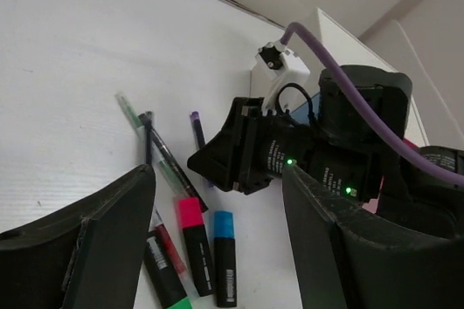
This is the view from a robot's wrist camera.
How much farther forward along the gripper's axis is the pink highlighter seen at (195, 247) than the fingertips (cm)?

5.5

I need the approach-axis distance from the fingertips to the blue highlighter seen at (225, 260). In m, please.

0.049

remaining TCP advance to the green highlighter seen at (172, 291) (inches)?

0.3

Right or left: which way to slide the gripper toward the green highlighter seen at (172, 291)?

left

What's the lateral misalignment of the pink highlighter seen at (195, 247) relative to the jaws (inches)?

1.3 to the left

